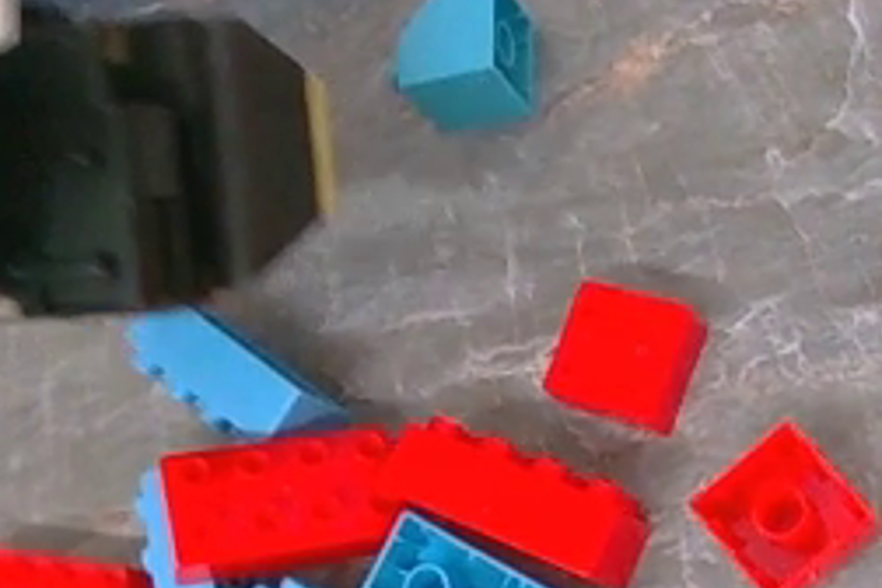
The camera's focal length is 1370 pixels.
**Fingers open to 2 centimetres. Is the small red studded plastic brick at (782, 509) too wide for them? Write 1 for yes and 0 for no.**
1

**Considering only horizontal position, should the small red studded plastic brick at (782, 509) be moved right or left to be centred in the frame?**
left

